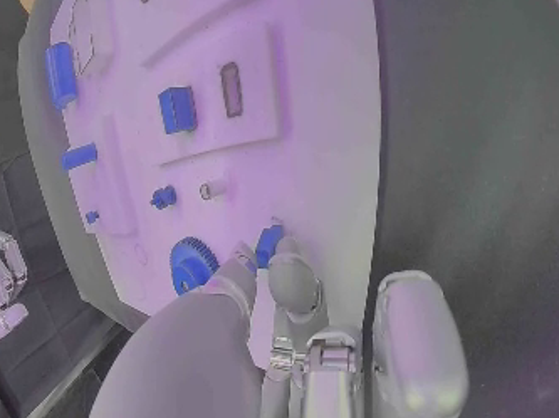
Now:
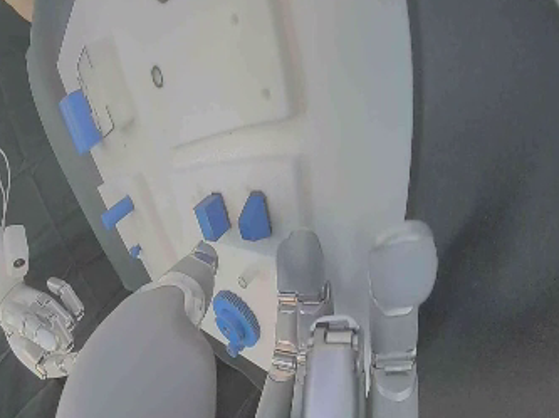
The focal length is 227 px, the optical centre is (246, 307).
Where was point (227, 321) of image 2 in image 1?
[184, 267]
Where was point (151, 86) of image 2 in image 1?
[138, 5]
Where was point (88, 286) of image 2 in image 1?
[46, 304]
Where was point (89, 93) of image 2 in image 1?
[76, 36]
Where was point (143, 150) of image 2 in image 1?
[117, 85]
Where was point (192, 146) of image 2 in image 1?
[166, 56]
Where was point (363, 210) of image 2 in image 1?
[336, 57]
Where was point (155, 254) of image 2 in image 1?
[112, 213]
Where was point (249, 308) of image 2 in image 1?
[211, 249]
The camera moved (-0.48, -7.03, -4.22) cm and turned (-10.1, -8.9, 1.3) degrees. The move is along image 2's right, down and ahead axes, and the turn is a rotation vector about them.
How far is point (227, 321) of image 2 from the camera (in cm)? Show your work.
Match in image 1: (184, 267)
Lens distortion: too large to triangulate
Depth by eye ≈ 22.7 cm
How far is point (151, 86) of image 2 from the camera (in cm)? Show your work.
Match in image 1: (138, 5)
Lens distortion: too large to triangulate
Depth by eye ≈ 12.2 cm
